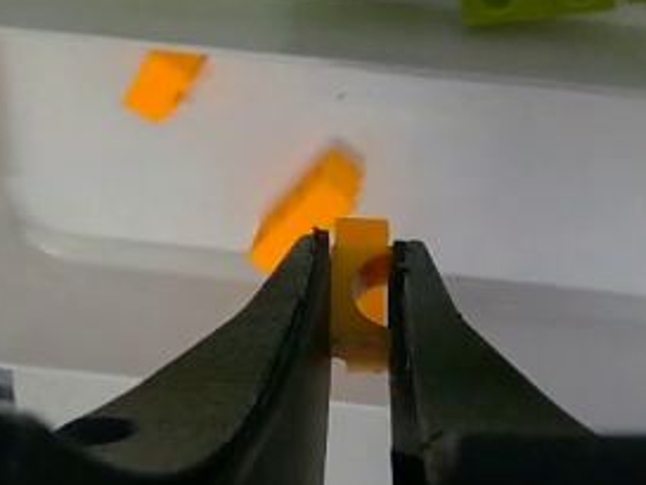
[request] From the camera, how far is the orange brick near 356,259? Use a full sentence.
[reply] The camera is separated from the orange brick near 356,259 by 15.8 centimetres.
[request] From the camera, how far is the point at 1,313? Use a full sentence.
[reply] The camera is separated from the point at 1,313 by 23.8 centimetres.
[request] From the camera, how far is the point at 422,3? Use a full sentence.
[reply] The camera is separated from the point at 422,3 by 19.6 centimetres.
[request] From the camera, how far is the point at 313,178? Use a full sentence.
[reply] The camera is separated from the point at 313,178 by 22.9 centimetres.
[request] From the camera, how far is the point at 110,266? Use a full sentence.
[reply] The camera is separated from the point at 110,266 by 25.8 centimetres.
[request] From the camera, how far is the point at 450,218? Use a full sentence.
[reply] The camera is separated from the point at 450,218 by 23.6 centimetres.
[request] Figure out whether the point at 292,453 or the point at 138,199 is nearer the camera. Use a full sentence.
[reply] Comparing how far the point at 138,199 and the point at 292,453 are from the camera, the nearer is the point at 292,453.
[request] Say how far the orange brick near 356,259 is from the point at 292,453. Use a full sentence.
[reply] The orange brick near 356,259 and the point at 292,453 sit about 6.1 centimetres from each other.
